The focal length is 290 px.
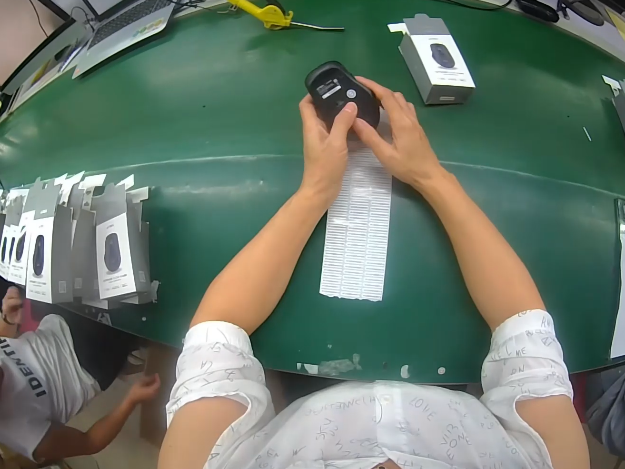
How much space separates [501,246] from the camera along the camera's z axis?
280 millimetres

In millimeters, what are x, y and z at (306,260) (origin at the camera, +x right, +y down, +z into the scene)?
(-7, 33, 373)

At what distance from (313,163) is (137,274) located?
26.9cm

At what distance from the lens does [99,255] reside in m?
0.34

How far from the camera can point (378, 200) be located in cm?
37.4

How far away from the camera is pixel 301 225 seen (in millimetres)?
338

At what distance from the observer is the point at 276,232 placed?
331 mm

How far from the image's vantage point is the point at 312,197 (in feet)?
1.07

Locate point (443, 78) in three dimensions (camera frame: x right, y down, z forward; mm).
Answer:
(183, -220, 337)

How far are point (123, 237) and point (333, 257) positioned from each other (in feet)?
0.94

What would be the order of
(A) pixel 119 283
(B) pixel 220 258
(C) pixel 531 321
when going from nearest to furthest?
1. (C) pixel 531 321
2. (A) pixel 119 283
3. (B) pixel 220 258

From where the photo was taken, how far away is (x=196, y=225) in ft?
1.35

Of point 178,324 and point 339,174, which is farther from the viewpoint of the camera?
point 178,324

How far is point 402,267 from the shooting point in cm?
36.3

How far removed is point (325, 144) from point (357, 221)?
114 millimetres

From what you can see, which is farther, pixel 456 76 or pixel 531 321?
pixel 456 76

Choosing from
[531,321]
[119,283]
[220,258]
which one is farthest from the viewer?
[220,258]

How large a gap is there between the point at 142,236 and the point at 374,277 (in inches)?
13.45

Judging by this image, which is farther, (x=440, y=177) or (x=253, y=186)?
(x=253, y=186)

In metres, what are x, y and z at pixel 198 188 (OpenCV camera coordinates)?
(-0.173, -0.071, 0.422)

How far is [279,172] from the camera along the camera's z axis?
0.40 metres

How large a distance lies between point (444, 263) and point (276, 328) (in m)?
0.24

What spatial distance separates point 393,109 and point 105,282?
1.420ft
